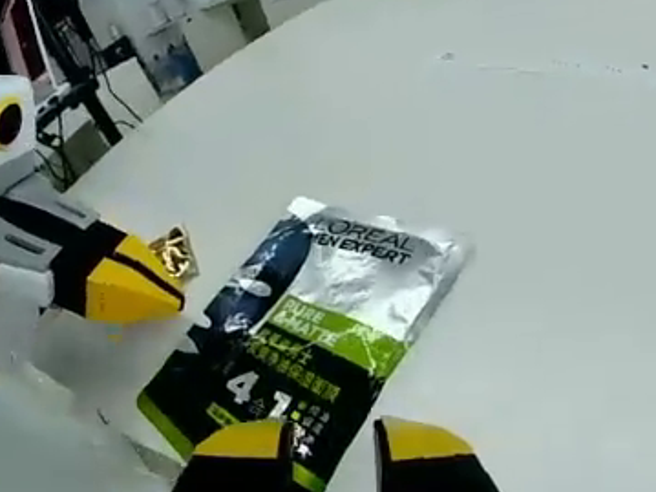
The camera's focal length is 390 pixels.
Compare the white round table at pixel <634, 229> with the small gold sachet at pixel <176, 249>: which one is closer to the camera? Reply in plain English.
Comparing the white round table at pixel <634, 229> and the small gold sachet at pixel <176, 249>, the smaller distance from the camera belongs to the white round table.
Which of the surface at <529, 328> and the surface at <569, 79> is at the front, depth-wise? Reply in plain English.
Checking the surface at <529, 328> against the surface at <569, 79>, the one with less depth is the surface at <529, 328>.
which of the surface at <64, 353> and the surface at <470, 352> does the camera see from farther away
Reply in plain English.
Of the surface at <64, 353> and the surface at <470, 352>, the camera is farther from the surface at <64, 353>.
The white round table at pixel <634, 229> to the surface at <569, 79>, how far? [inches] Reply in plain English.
The white round table at pixel <634, 229> and the surface at <569, 79> are 6.9 inches apart.
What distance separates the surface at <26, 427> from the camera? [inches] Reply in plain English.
In this image, the depth of the surface at <26, 427> is roughly 7.6 inches.
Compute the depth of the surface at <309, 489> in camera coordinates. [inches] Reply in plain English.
Seen from the camera, the surface at <309, 489> lies at a depth of 4.8 inches.
